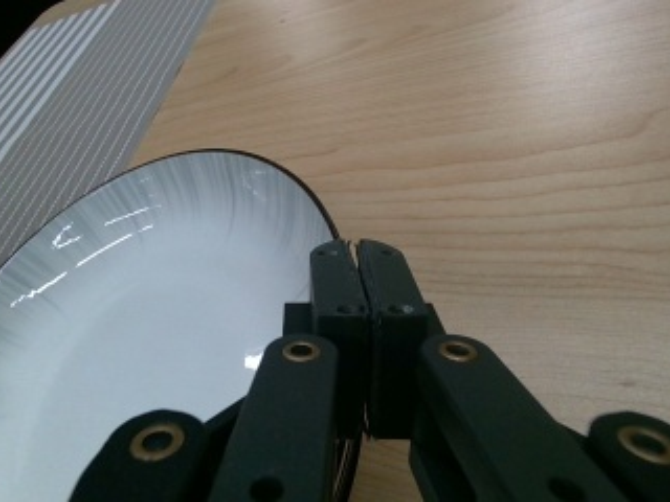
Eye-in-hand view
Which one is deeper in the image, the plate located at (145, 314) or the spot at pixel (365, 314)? The plate located at (145, 314).
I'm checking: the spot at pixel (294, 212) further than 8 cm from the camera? Yes.
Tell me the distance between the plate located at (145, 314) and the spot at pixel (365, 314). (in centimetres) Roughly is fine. Approximately 13 cm.
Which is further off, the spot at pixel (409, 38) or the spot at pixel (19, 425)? The spot at pixel (409, 38).
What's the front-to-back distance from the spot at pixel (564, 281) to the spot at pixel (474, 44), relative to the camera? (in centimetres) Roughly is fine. Approximately 9 cm.
